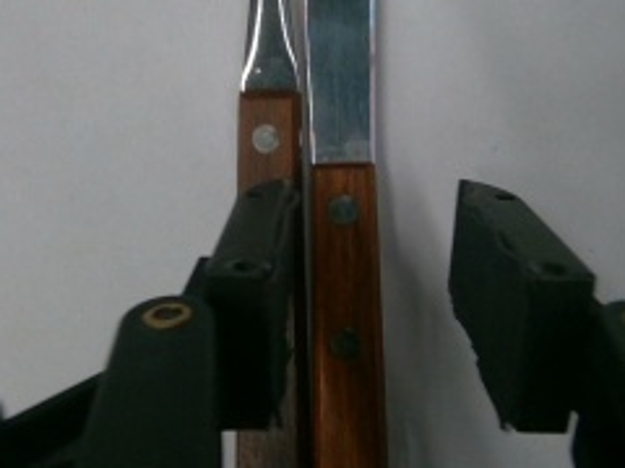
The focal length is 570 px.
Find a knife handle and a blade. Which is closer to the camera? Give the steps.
Knife handle: pixel (350, 414), depth ≈ 9.3 cm
Blade: pixel (347, 32), depth ≈ 12.0 cm
Depths: 9.3 < 12.0
Closer: knife handle
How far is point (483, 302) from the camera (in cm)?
8.2
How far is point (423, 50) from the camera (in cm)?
12.1
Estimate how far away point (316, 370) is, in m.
0.094
